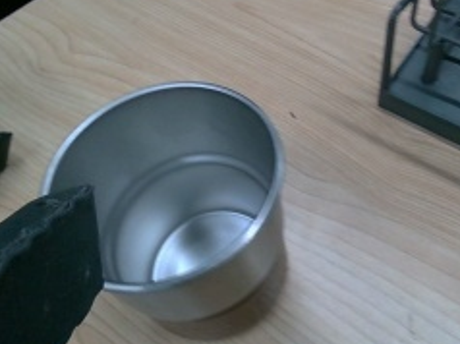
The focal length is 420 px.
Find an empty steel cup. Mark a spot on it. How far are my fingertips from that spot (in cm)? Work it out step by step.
Where the fingertips would meet: at (303, 196), depth: about 11.2 cm
Empty steel cup: at (180, 198), depth: about 19.8 cm
Ahead = object depth - fingertip depth = 19.8 - 11.2 = 8.6 cm
Right of the fingertips: about -5.1 cm
Down from the fingertips: about 0.6 cm
Total distance = sqrt(ahead^2 + right^2 + down^2) = sqrt(8.6^2 + (-5.1)^2 + 0.6^2) = 10.0 cm
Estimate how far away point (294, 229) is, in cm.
20.8
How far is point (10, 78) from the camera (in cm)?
30.3
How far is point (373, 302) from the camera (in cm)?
18.3
